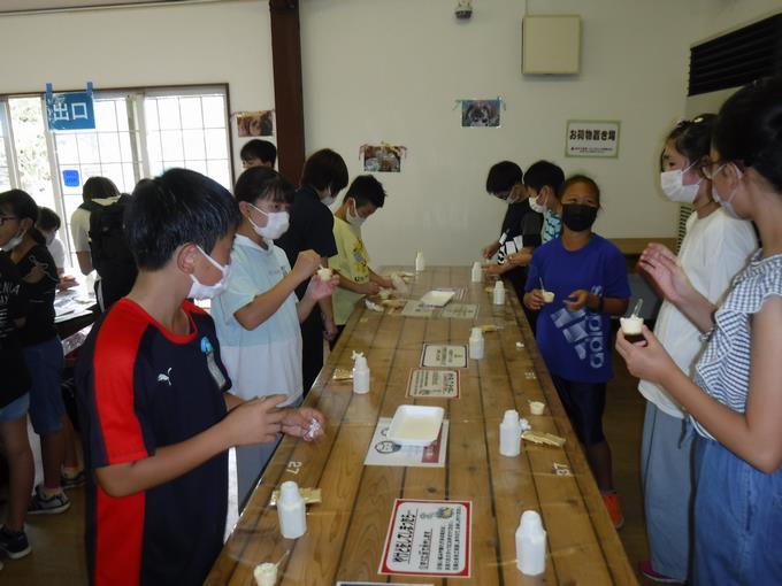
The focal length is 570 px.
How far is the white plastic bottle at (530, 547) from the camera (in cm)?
101.8
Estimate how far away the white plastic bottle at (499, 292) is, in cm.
293.4
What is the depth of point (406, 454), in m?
1.444
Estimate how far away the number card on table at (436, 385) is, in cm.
188.4
